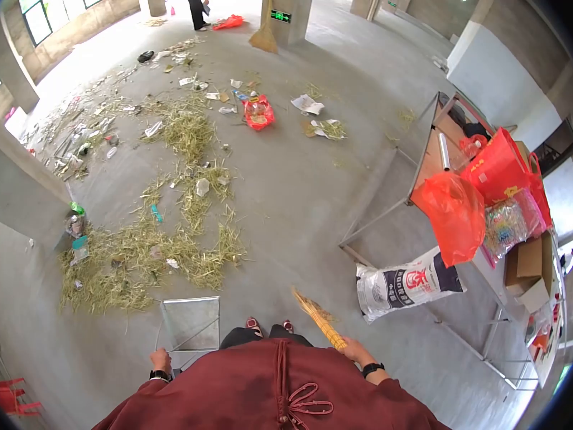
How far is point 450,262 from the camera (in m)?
0.667

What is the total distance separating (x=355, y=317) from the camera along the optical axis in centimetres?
135.7

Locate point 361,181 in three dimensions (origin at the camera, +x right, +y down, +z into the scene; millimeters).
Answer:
(627, -278, 1756)

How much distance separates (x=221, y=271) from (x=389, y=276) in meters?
1.050

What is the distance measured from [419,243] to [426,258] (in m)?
0.719

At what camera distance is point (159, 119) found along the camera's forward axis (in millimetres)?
1684

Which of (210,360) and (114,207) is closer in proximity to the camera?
(210,360)

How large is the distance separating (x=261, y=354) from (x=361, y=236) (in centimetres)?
141.6

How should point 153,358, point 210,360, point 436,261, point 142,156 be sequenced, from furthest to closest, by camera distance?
point 142,156, point 436,261, point 153,358, point 210,360

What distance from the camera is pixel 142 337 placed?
1076 mm

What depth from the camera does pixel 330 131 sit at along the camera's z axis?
1826 millimetres

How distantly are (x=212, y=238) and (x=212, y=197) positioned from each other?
0.992ft

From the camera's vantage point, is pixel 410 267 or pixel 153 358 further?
pixel 410 267

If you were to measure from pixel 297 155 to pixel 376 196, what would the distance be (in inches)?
29.33

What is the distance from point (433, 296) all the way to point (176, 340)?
1.472 m

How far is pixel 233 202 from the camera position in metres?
1.527

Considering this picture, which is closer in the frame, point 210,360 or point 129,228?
point 210,360

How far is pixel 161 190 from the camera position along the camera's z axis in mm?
1471

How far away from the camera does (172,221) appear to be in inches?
55.01

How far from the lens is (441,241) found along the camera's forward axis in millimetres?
682

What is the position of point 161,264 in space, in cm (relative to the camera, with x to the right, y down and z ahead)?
(-83.4, 34.2, 127.8)

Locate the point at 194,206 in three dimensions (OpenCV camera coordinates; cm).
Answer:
(-65.2, -5.8, 146.1)

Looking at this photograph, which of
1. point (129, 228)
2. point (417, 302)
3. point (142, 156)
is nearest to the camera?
point (417, 302)
